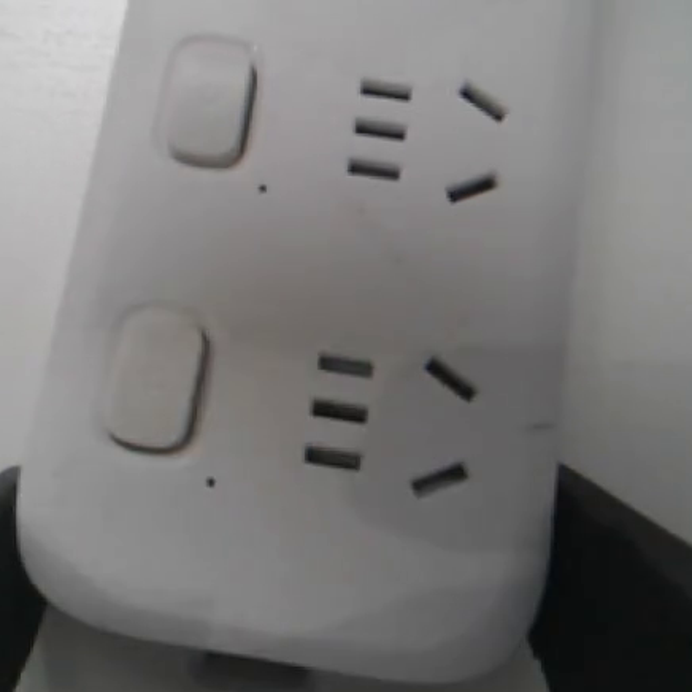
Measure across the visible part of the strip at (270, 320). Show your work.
Actual span ≈ 6.4 cm
Edge pixels: (64, 302), (564, 346)
Span in the image = √((564 − 64)² + (346 − 302)²) = 502 px
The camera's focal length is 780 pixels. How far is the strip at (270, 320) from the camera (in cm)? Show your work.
Depth = focal length × actual span ÷ span in the image = 780 × 6.4 ÷ 502 = 9.9 cm
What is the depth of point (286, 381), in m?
0.095
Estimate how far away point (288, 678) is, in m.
0.123
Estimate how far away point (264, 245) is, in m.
0.101
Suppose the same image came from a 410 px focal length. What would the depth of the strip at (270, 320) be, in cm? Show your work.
Depth = focal length × actual span ÷ span in the image = 410 × 6.4 ÷ 502 = 5.2 cm
